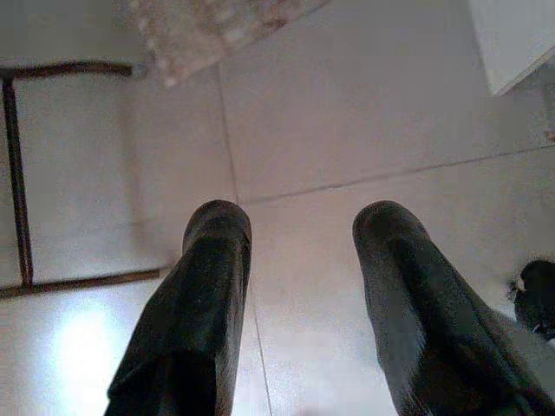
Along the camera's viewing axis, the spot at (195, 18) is 70.7 cm out.
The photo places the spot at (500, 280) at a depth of 59.7 cm.
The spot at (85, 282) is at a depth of 59.5 cm.
